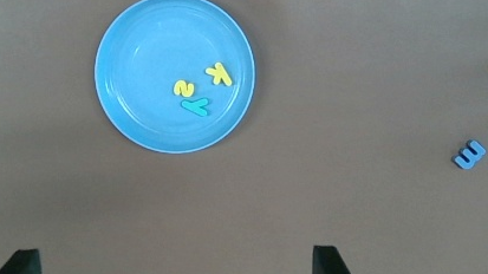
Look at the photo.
Input: Tell me whether the blue plate @ 166,39 is above or below the gripper axis in the wrist view, and how far.
Output: up: 80 millimetres
Input: Moving forward 200 millimetres along where it's aimed, does the hand stay short of the blue plate @ 166,39? Yes or no?
Output: yes
Input: sideways move needed to align with the blue plate @ 166,39?
Output: left: 43 millimetres
